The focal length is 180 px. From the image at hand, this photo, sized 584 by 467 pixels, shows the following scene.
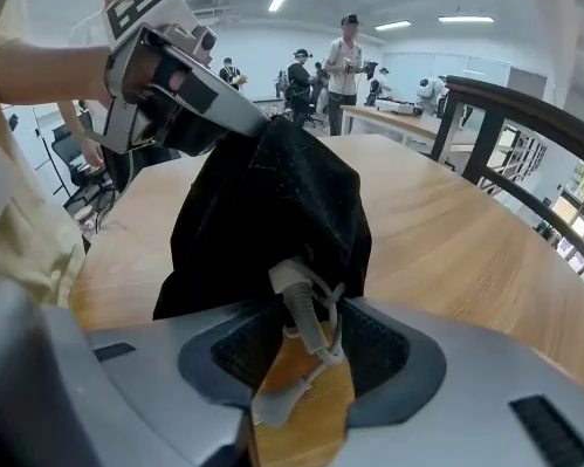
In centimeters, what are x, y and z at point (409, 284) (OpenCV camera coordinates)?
(11.9, 5.7, 16.0)

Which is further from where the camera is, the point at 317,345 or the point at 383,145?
the point at 383,145

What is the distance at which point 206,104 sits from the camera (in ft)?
0.35

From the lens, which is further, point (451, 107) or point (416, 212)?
point (451, 107)

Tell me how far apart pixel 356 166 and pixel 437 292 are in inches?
11.50

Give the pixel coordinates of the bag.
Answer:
(272, 204)

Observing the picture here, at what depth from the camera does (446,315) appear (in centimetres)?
12.9

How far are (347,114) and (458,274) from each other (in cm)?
151.0

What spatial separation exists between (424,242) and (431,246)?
10 mm

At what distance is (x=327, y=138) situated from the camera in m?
0.50

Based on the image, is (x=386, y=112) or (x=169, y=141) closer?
(x=169, y=141)

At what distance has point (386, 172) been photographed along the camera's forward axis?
330mm

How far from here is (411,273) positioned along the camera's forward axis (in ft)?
0.55

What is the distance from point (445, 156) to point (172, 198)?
31.16 inches

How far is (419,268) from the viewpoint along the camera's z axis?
0.561ft

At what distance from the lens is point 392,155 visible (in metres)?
0.41

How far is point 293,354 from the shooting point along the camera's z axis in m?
0.14

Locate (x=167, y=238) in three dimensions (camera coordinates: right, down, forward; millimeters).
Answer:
(-172, 10, 225)
